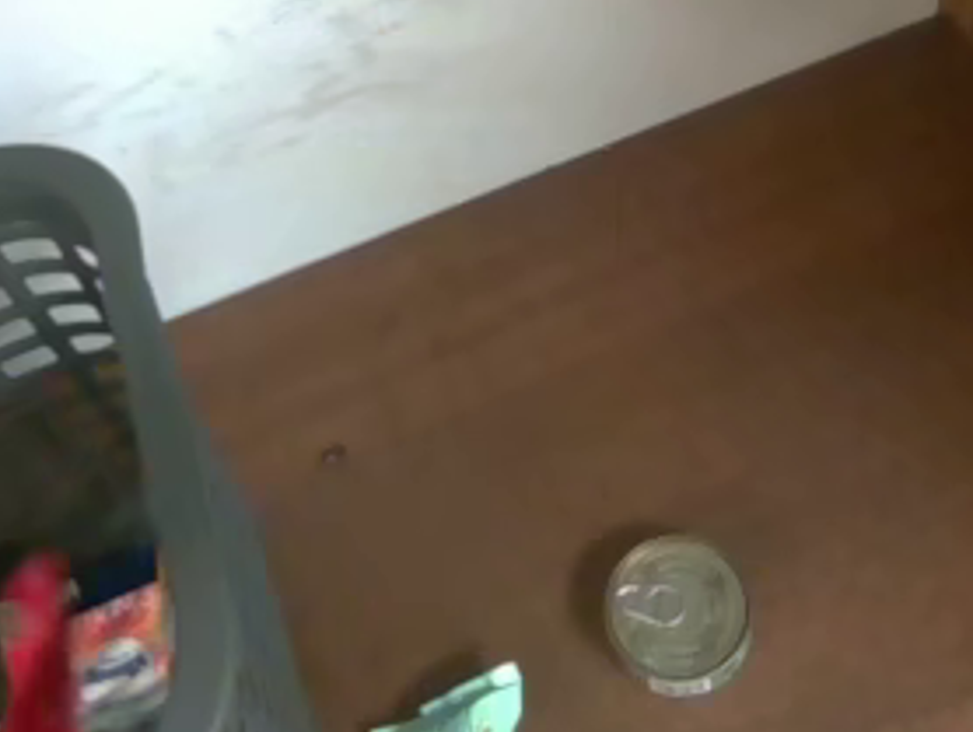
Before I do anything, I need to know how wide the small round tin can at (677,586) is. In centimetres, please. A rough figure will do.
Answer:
7 cm.
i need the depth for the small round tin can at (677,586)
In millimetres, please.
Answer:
589 mm.
